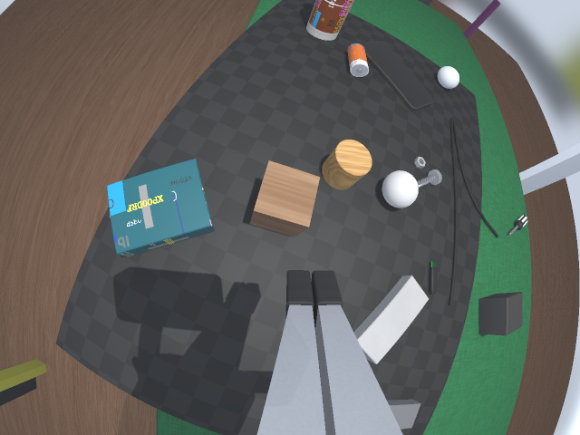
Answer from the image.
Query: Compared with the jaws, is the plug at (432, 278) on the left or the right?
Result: To reach the plug at (432, 278), the hand has to go right.
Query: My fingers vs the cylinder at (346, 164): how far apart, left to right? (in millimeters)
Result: The left/right displacement of the cylinder at (346, 164) relative to the tool tip is 43mm right.
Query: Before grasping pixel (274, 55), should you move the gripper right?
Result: No.
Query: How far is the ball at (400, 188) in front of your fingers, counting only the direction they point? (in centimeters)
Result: Only counting the approach direction, the ball at (400, 188) is forward of the fingertip plane by 14.2cm.
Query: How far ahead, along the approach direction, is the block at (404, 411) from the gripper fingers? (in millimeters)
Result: Measured along the approach axis, the fingertips are short of the block at (404, 411) by 23mm.
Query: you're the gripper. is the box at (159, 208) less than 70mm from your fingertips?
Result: No.
